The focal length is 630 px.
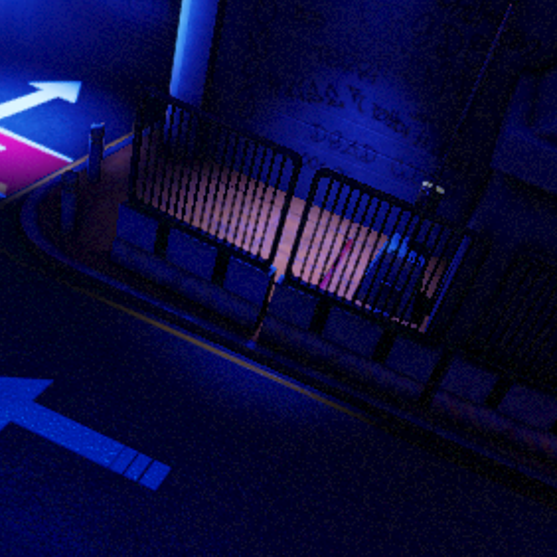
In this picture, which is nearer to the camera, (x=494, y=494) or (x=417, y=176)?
(x=494, y=494)

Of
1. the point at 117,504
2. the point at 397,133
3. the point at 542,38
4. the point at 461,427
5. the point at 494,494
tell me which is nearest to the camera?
the point at 117,504

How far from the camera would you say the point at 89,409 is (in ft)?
26.2

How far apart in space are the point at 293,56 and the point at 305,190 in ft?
8.59

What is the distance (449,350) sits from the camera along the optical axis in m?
9.40

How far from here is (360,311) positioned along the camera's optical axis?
8680mm

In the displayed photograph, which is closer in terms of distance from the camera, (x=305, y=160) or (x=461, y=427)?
(x=461, y=427)

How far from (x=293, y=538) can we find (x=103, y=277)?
4.76 m

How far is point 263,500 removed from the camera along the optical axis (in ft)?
24.5

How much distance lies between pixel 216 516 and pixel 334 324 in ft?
9.93

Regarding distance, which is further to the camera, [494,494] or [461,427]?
[461,427]

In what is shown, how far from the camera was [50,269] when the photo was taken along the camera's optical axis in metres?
9.87

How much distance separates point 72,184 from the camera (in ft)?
31.9

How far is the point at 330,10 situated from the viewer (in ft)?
36.0

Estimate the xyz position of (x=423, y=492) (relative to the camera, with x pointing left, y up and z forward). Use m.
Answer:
(-1.92, -2.79, 8.05)

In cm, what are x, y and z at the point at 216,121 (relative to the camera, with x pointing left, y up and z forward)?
(75, 201, 824)

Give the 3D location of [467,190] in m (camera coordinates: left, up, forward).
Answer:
(-3.58, 1.65, 11.57)

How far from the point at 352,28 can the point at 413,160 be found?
8.48ft

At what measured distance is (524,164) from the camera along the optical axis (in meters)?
7.36

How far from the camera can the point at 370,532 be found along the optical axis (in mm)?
7431

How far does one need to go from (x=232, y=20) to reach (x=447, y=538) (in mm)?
9401

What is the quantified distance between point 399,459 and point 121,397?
3.74 metres

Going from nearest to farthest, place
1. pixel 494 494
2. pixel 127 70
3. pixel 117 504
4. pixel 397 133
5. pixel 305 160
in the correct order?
pixel 117 504, pixel 494 494, pixel 397 133, pixel 305 160, pixel 127 70
